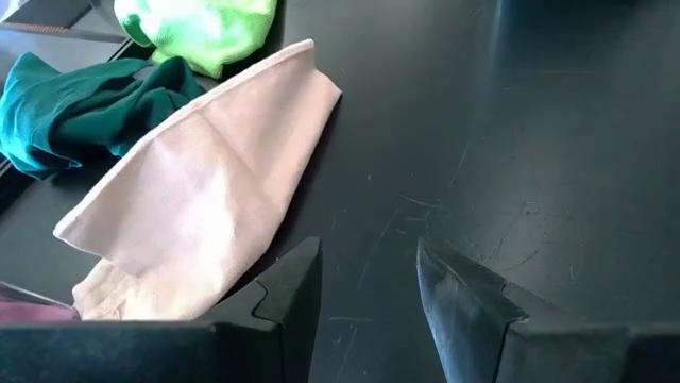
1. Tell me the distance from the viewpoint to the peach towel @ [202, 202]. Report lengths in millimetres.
About 221 mm.
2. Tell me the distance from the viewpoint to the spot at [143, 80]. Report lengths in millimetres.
About 359 mm.
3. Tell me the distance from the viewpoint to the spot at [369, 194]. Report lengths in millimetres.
About 234 mm.
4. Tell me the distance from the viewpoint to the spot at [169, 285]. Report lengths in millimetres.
About 221 mm.
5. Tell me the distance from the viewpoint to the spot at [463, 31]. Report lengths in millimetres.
About 291 mm.
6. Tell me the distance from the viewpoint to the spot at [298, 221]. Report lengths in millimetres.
About 239 mm.
